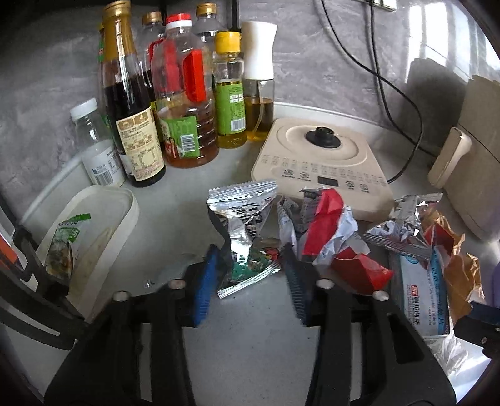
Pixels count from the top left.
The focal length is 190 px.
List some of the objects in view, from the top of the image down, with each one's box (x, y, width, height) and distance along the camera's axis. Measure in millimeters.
- dark soy sauce bottle: [103, 0, 63, 187]; 166 mm
- plastic bottle with red cap: [151, 13, 68, 155]; 180 mm
- white-capped clear bottle: [242, 22, 35, 119]; 204 mm
- white-capped clear bottle: [70, 98, 55, 88]; 191 mm
- beige induction cooker: [252, 118, 142, 103]; 236 mm
- silver foil snack wrapper: [207, 180, 72, 118]; 122 mm
- white plastic tray: [37, 186, 102, 134]; 177 mm
- crumpled red wrapper: [302, 189, 42, 67]; 120 mm
- silver foil snack wrapper: [362, 192, 80, 68]; 129 mm
- crumpled red wrapper: [332, 247, 61, 48]; 119 mm

